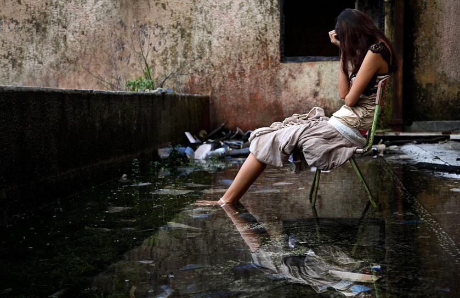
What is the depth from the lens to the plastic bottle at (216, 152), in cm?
732.0
